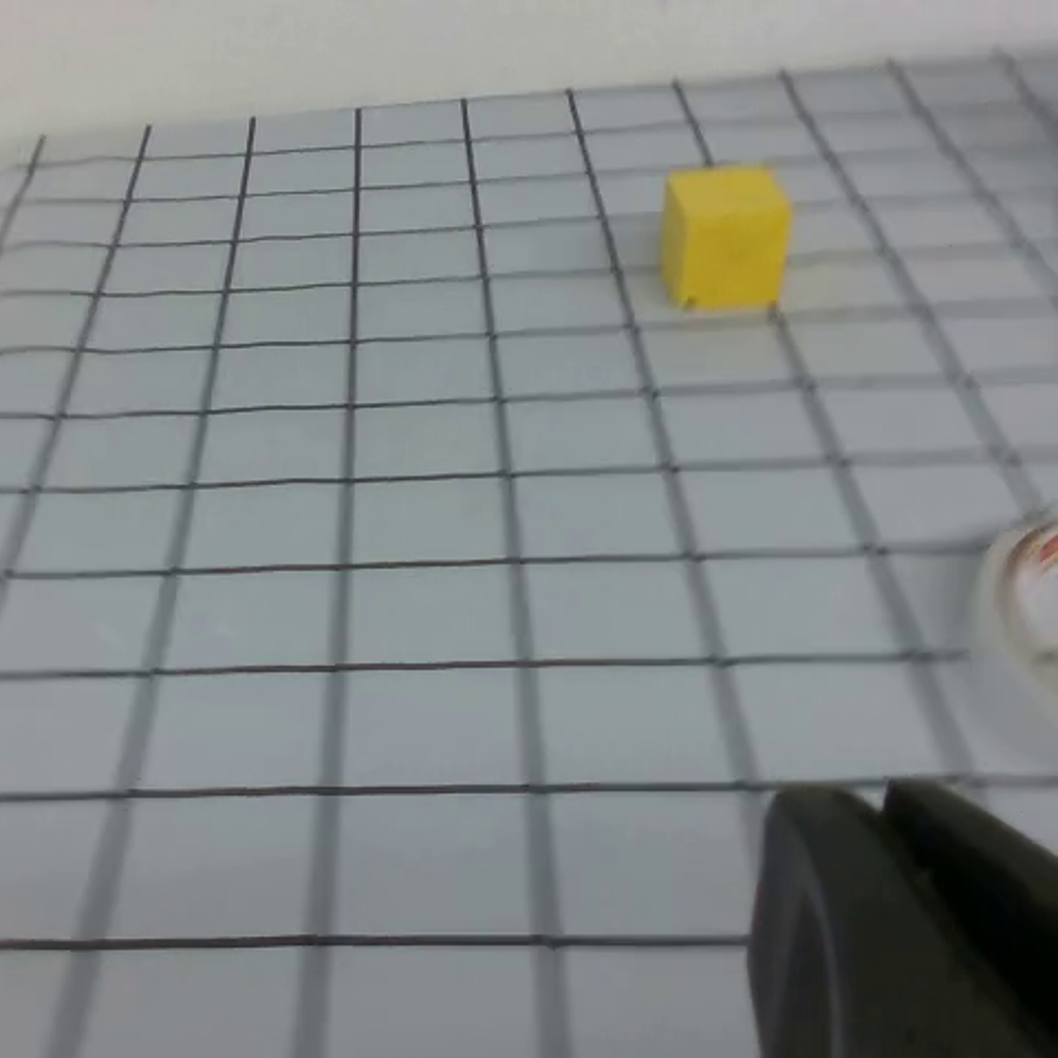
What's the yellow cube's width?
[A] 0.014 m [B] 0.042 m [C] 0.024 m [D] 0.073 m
B
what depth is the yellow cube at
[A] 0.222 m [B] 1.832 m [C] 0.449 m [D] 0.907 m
C
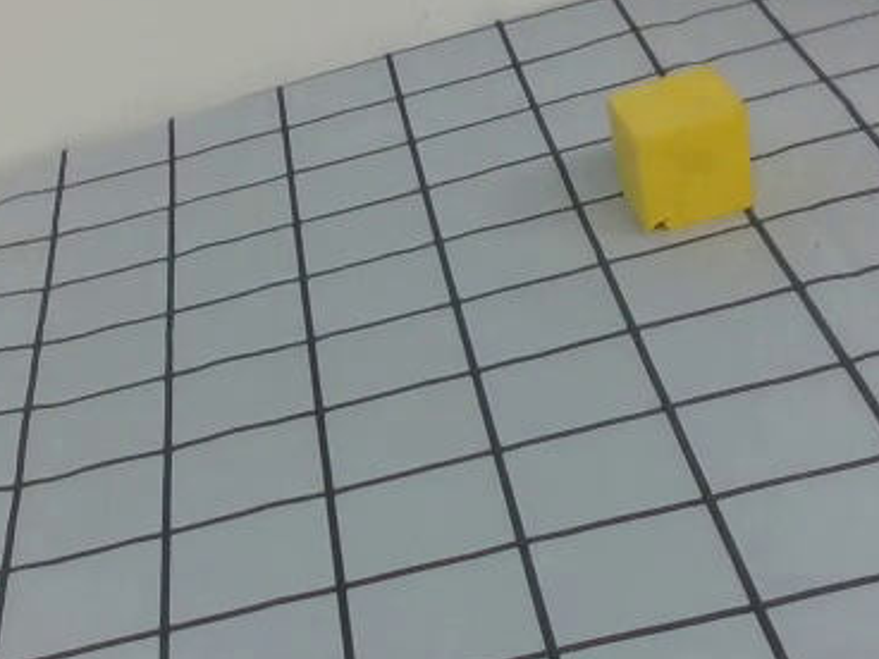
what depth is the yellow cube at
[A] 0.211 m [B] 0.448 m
B
